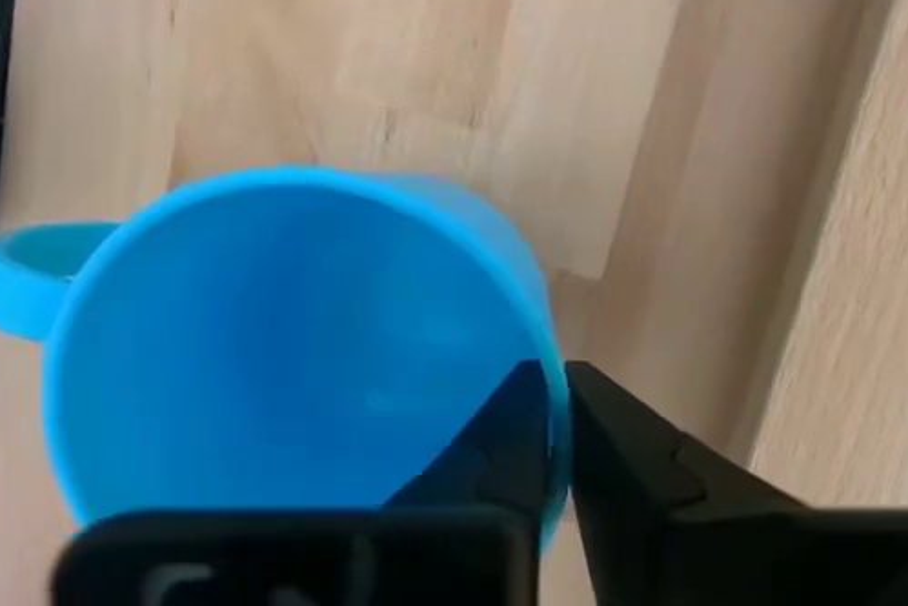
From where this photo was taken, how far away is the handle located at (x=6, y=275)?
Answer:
10 cm, roughly.
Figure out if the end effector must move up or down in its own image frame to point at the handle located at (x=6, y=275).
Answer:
Up, in its own frame.
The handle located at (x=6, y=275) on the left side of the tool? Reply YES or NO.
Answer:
YES.
